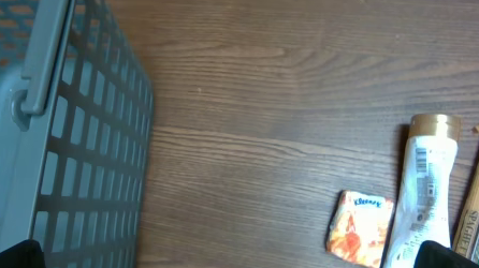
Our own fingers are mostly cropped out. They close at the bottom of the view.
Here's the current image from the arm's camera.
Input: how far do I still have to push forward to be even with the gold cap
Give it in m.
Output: 0.26 m
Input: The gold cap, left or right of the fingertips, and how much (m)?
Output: right 0.22 m
